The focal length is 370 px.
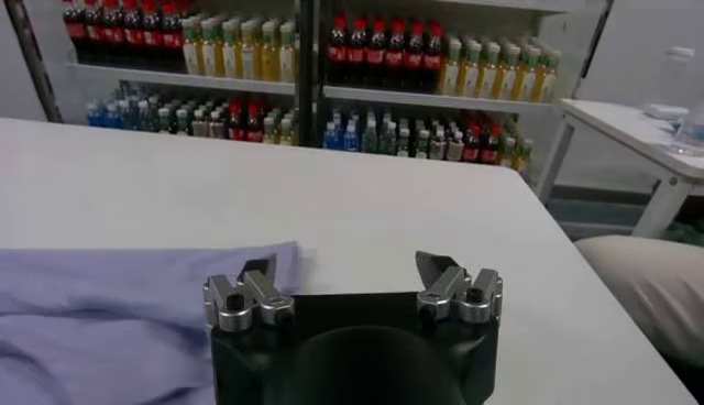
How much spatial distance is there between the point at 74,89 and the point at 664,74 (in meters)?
2.13

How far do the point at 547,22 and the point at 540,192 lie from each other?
2.485 feet

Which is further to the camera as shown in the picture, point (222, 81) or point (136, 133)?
point (222, 81)

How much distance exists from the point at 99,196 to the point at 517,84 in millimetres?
1390

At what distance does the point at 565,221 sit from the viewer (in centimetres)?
214.0

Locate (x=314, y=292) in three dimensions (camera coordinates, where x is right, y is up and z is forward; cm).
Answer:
(-4.3, -8.8, 37.6)

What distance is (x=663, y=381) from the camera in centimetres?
31.3

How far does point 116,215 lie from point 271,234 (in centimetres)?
20.3

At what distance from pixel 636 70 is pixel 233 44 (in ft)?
6.49

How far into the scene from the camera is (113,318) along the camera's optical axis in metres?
0.33

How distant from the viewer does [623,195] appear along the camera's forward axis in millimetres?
2332

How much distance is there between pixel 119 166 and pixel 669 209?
1142 millimetres

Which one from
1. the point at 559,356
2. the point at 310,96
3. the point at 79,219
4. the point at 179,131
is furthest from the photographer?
the point at 179,131

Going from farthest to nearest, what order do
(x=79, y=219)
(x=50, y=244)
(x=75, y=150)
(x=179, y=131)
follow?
(x=179, y=131) > (x=75, y=150) > (x=79, y=219) > (x=50, y=244)

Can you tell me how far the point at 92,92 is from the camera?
5.040 feet

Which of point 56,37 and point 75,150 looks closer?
point 75,150

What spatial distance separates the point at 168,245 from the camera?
419mm

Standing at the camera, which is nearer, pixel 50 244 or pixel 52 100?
pixel 50 244

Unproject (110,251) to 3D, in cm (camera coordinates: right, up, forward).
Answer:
(-27.2, -4.9, 40.1)

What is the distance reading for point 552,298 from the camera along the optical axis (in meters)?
0.39

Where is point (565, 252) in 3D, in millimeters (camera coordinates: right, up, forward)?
(272, -59, 470)

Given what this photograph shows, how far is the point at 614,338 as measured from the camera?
35.1cm

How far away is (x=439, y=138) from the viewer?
58.11 inches
